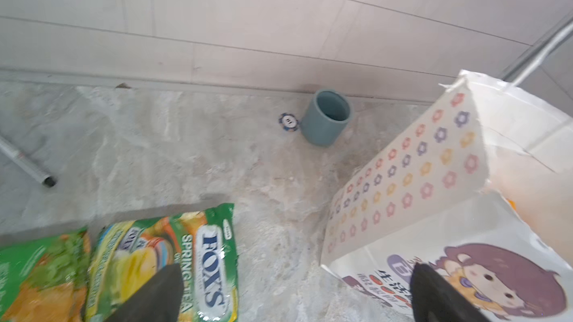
toward the grey-blue cup located at (318, 129), the camera-relative depth direction for the green snack packet located at (189, 239): farther
Keeping the gripper fixed, to line up with it the green snack packet located at (189, 239) would have to be pushed in this view to the right.
Compared with the grey-blue cup located at (318, 129), the jaws are further to the left in the image.
Toward the grey-blue cup located at (318, 129), the green snack packet located at (189, 239) must move in the image in this vertical direction: up.
